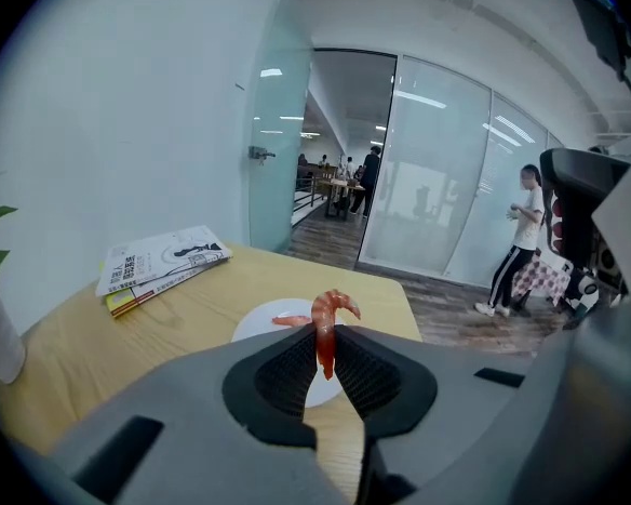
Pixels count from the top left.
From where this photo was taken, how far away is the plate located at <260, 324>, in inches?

Its depth is about 8.2 in.

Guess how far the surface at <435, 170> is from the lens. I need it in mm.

Estimated at 1298 mm.

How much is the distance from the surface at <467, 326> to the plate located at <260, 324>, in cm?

About 175.0 cm apart.

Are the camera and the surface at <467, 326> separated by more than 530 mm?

yes

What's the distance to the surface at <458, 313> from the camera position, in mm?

I'd estimate 1206 mm.

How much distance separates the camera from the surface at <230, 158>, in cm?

I'd estimate 83.3 cm.

